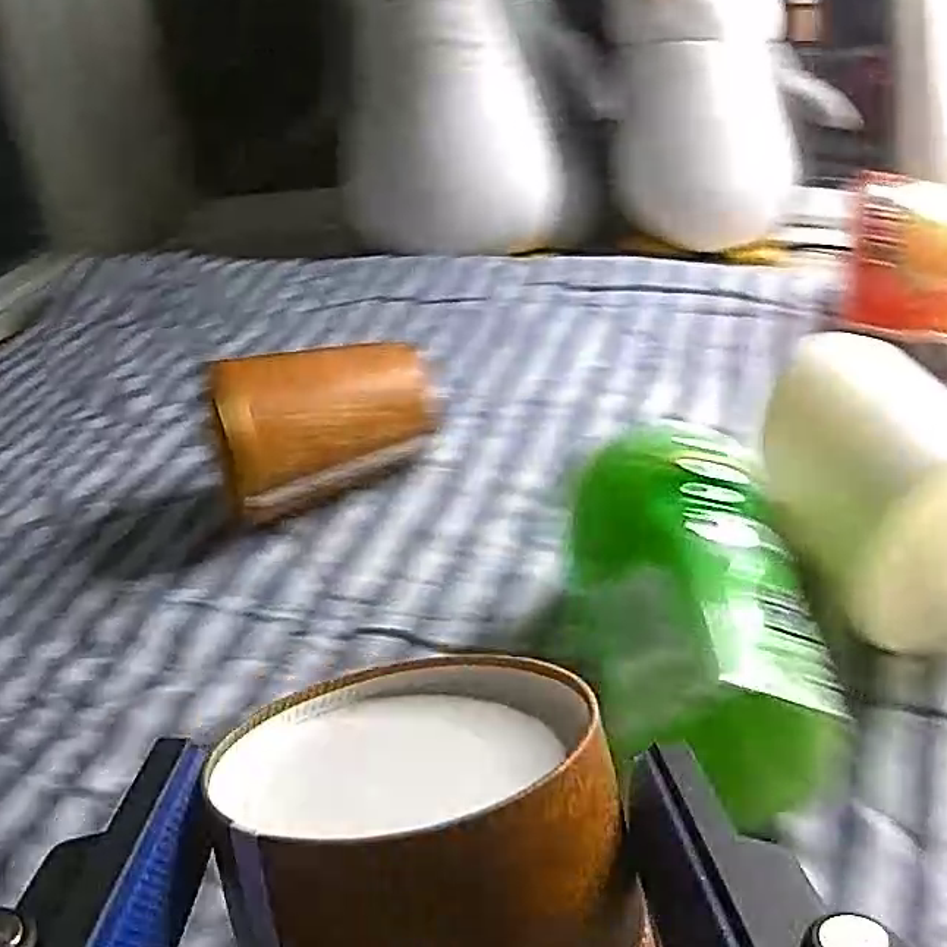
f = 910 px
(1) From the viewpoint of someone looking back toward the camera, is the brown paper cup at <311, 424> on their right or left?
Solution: Right.
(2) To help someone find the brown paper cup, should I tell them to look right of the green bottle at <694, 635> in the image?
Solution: No.
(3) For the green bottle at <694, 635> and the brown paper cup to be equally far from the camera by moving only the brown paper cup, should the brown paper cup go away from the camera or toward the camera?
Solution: Toward the camera.
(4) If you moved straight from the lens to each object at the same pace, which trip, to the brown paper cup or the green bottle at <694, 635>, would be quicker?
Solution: The green bottle.
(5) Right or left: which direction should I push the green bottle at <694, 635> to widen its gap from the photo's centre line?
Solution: Right.
